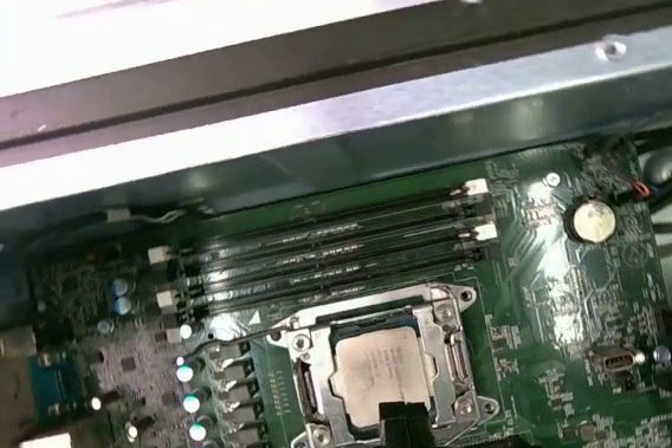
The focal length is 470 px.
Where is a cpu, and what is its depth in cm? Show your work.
Pixel: (379, 368)
Edge pixels: (334, 390), (424, 363)
Size in pixels = √((424 - 334)² + (390 - 363)²) = 94 px
True size ≈ 4.4 cm
Depth = focal length × true size / size in pixels = 470 × 4.4 / 94 = 22.0 cm
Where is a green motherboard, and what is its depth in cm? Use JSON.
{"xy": [557, 293], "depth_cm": 22.7}
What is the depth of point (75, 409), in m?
0.225
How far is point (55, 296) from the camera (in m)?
0.229
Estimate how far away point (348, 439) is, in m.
0.221
